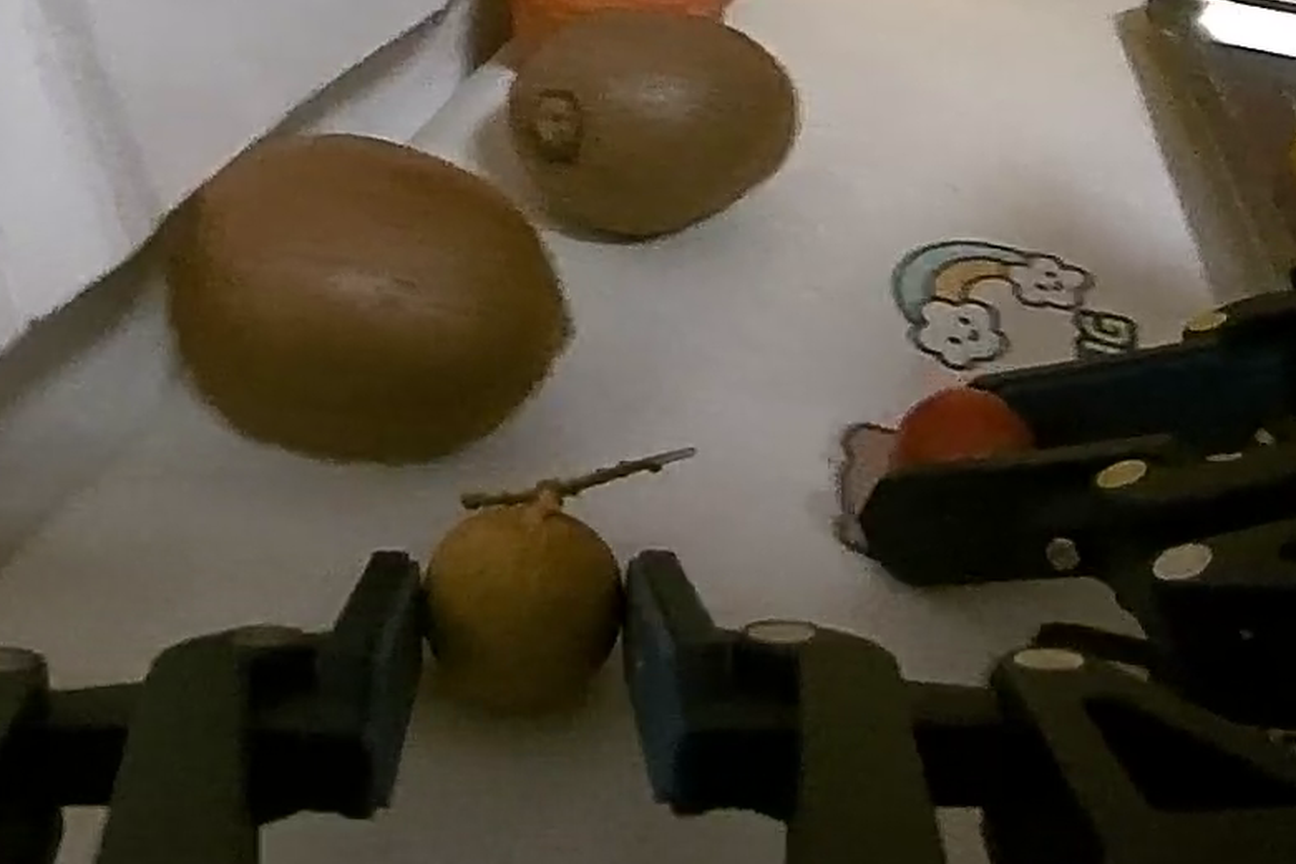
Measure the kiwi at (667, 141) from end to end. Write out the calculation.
Physical size ≈ 5.0 cm
Edges: (591, 14), (712, 216)
Size in the image = √((712 - 591)² + (216 - 14)²) = 235 px
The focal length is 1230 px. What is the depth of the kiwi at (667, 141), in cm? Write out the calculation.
Distance = focal length × physical size / size in the image = 1230 × 5.0 / 235 = 26.2 cm
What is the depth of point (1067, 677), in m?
0.091
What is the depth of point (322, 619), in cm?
17.4
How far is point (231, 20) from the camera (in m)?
0.204
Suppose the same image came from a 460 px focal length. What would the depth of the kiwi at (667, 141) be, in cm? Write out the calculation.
Distance = focal length × physical size / size in the image = 460 × 5.0 / 235 = 9.8 cm
